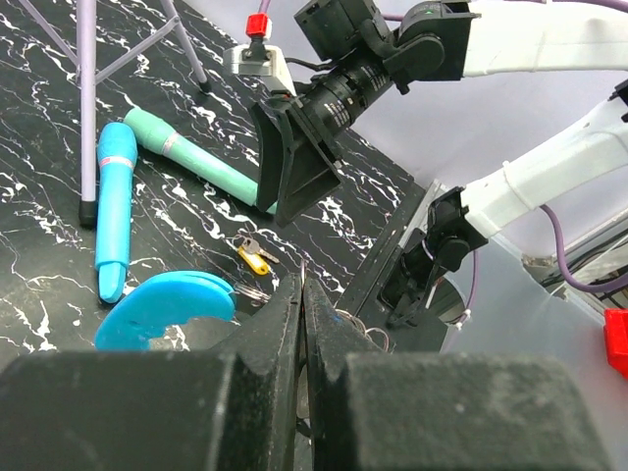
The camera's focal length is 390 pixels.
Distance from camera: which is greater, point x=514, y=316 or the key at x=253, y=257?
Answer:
point x=514, y=316
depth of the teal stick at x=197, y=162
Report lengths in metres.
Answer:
0.516
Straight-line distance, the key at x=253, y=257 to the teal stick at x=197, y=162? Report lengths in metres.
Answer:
0.151
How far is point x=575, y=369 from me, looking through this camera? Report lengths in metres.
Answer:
0.653
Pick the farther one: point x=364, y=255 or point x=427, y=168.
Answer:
point x=427, y=168
